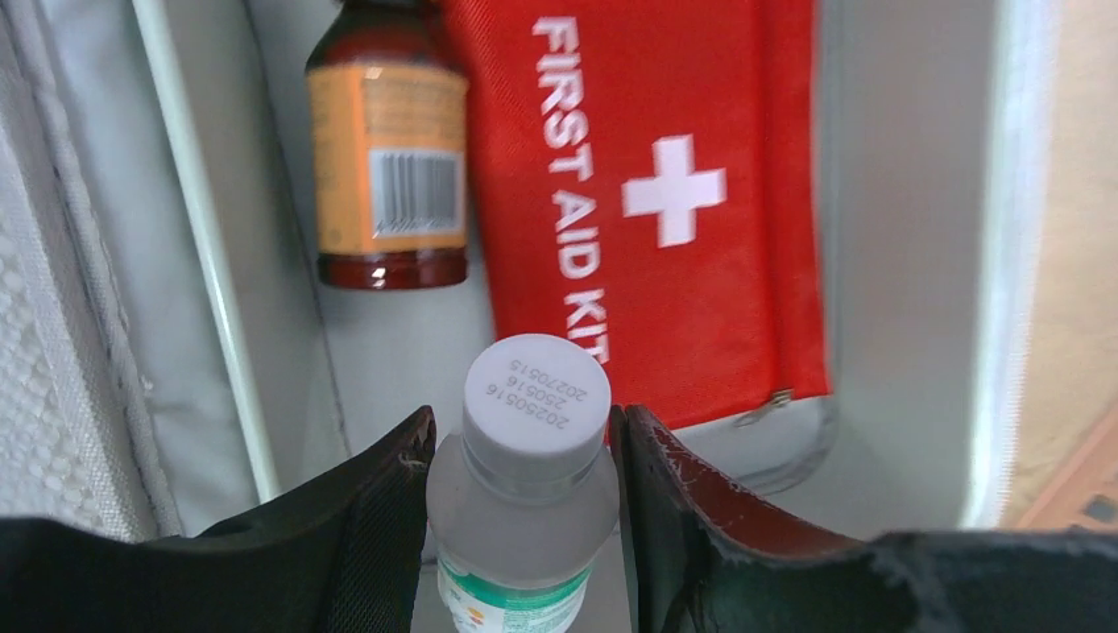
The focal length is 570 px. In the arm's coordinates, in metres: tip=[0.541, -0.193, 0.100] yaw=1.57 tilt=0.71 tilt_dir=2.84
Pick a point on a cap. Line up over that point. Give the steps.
Cap: pixel (537, 383)
Spot straight below the gripper: (537, 417)
Offset right in the picture ~ -0.007 m
Offset up in the picture ~ 0.018 m
Picture right, in the arm's axes = (cos(yaw), sin(yaw)) = (cos(1.57), sin(1.57)) = (0.001, 1.000)
Picture up, in the arm's axes = (-sin(yaw), cos(yaw)) = (-1.000, 0.001)
Move = offset right * picture right + offset up * picture up = -0.007 * (0.001, 1.000) + 0.018 * (-1.000, 0.001) = (-0.018, -0.007) m
New position = tip + move = (0.541, -0.193) + (-0.018, -0.007) = (0.523, -0.200) m
Length of the move = sqrt((-0.018)**2 + (-0.007)**2) = 0.019 m
Lined up before moving (within 0.02 m)? 0.019 < 0.02, so yes
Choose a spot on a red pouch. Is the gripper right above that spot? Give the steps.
Red pouch: pixel (642, 98)
Spot straight below the gripper: (537, 417)
Offset right in the picture ~ 0.044 m
Offset up in the picture ~ 0.091 m
Picture right, in the arm's axes = (cos(yaw), sin(yaw)) = (cos(1.57), sin(1.57)) = (0.001, 1.000)
Picture up, in the arm's axes = (-sin(yaw), cos(yaw)) = (-1.000, 0.001)
Move = offset right * picture right + offset up * picture up = 0.044 * (0.001, 1.000) + 0.091 * (-1.000, 0.001) = (-0.091, 0.044) m
New position = tip + move = (0.541, -0.193) + (-0.091, 0.044) = (0.450, -0.149) m
Length of the move = sqrt((-0.091)**2 + 0.044**2) = 0.101 m
Lined up (within 0.02 m)? 0.101 >= 0.02, so no
